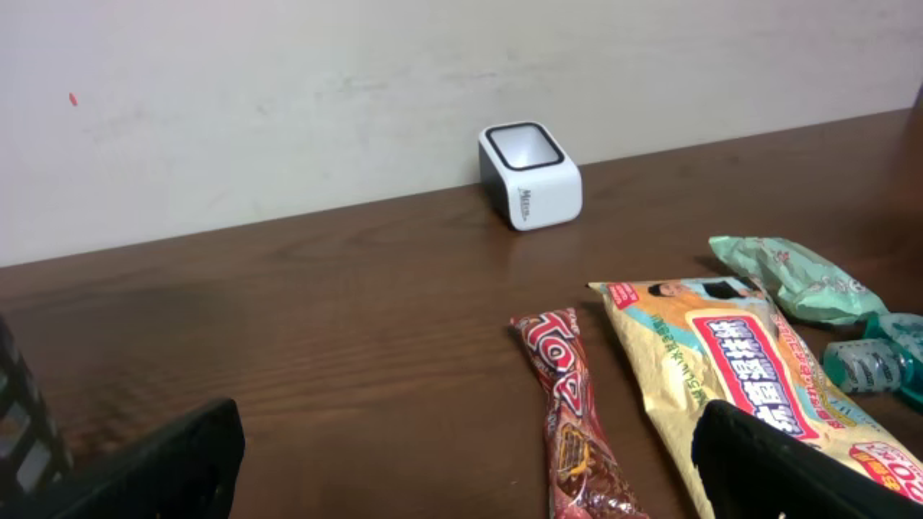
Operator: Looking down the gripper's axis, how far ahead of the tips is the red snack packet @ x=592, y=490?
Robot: 8.9 centimeters more.
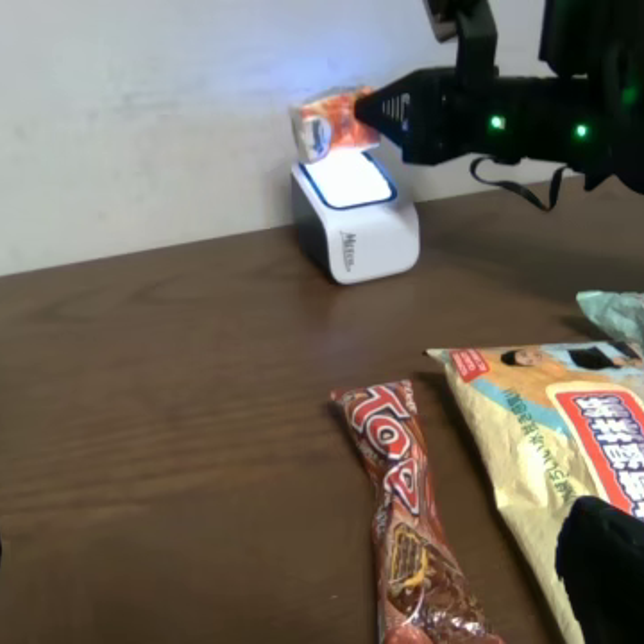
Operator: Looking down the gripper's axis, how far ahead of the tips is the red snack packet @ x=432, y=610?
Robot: 8.8 centimeters more.
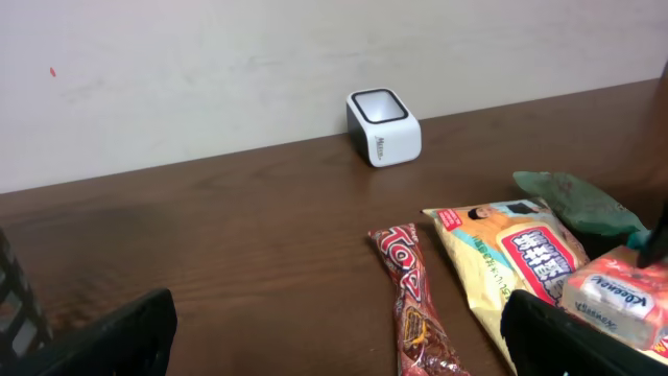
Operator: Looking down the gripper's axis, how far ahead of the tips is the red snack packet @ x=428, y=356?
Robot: 8.9 centimeters more.
